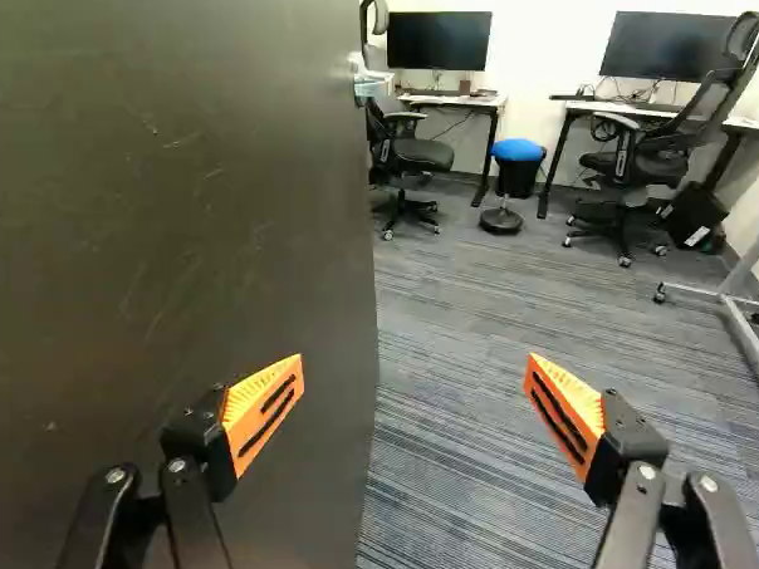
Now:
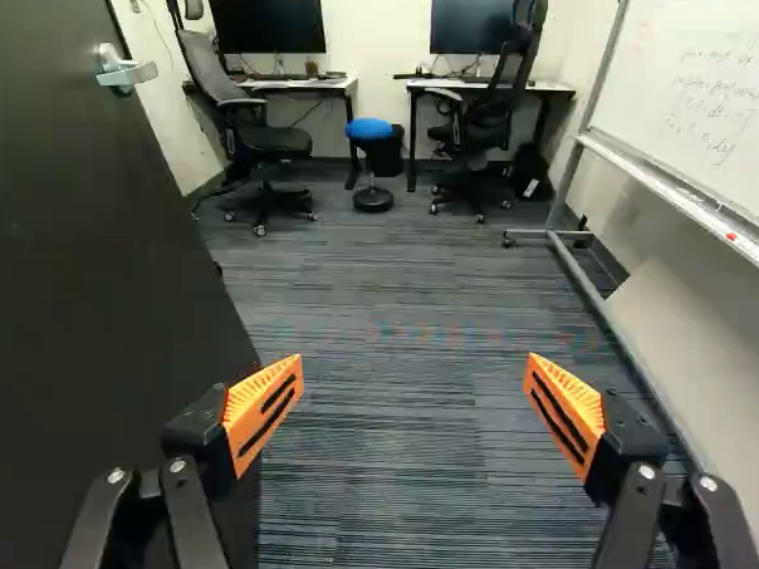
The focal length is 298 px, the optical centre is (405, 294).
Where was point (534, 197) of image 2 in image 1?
[698, 248]
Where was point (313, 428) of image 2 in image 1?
[420, 457]
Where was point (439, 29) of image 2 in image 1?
[615, 50]
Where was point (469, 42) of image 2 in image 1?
[650, 65]
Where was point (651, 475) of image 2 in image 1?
on the gripper
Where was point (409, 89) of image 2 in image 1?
[566, 111]
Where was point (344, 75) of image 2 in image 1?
[495, 94]
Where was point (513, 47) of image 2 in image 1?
[719, 76]
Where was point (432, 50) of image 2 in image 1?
[602, 72]
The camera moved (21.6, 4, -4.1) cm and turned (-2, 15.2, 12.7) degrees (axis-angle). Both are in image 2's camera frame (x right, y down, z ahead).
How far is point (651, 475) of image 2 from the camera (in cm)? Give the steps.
In image 1: it moves with the camera, so can't triangulate
Estimated depth ≈ 10.0 cm
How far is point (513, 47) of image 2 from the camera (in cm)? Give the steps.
In image 1: (719, 76)
Lens distortion: too large to triangulate
Estimated depth ≈ 157.7 cm
